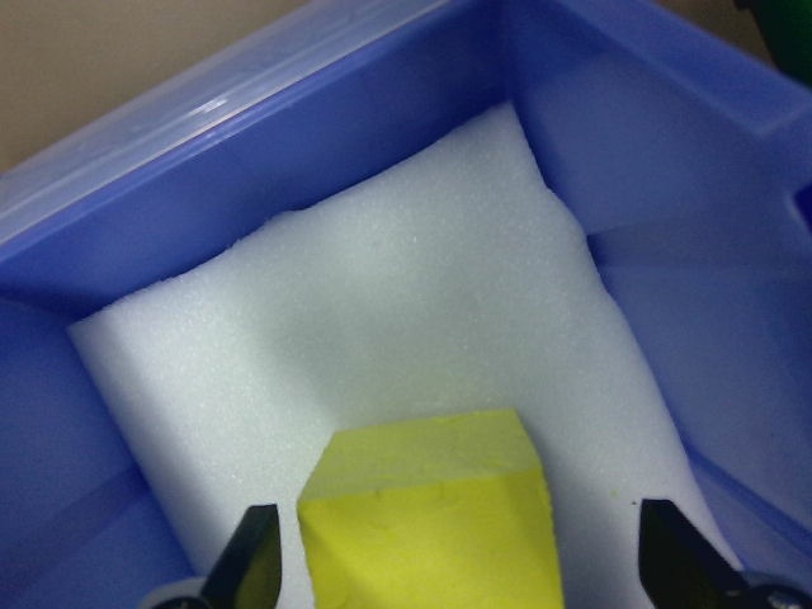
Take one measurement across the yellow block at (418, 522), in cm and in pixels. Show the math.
Actual size ~ 6.0 cm
Edge pixels: (303, 537), (549, 506)
Apparent size = sqrt((549 - 303)**2 + (537 - 506)**2) = 248 px
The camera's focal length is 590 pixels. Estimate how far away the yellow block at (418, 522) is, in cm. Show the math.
Distance = focal length * actual size / apparent size = 590 * 6.0 / 248 = 14.3 cm
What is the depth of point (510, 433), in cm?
17.2
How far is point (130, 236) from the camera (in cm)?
17.9
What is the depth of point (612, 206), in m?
0.156
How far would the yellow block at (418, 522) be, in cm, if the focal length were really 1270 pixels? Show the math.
Distance = focal length * actual size / apparent size = 1270 * 6.0 / 248 = 30.7 cm
